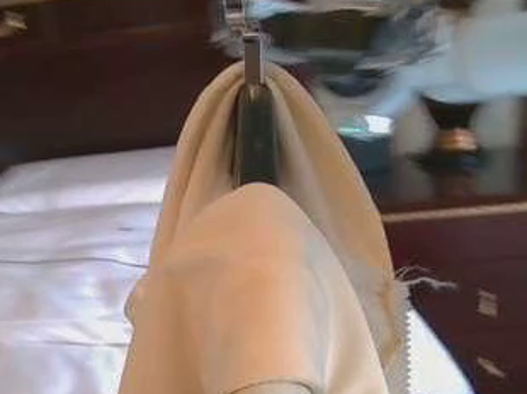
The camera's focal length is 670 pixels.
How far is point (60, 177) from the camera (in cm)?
165.6
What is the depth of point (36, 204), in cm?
154.0
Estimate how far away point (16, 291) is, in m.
1.041
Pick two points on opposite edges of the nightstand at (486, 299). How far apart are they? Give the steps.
Actual size ≈ 60.8 cm
Edges: (474, 383), (508, 149)
Size in pixels = √((508 − 474)² + (383 − 149)²) = 236 px
